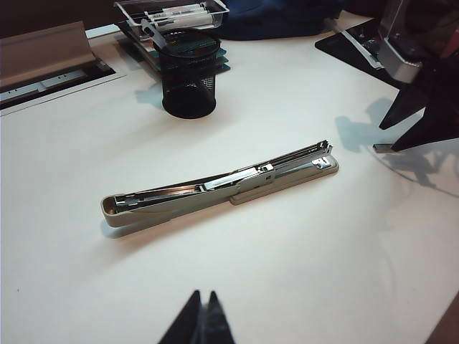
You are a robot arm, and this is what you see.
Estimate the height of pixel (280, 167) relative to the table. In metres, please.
approx. 0.030 m
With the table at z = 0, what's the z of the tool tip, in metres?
approx. 0.210 m
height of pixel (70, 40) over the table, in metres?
approx. 0.032 m
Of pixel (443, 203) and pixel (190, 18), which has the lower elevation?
pixel (443, 203)
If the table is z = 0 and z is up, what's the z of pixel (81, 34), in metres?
approx. 0.037 m
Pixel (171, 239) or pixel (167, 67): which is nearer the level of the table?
pixel (171, 239)
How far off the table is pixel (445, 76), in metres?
approx. 0.122 m
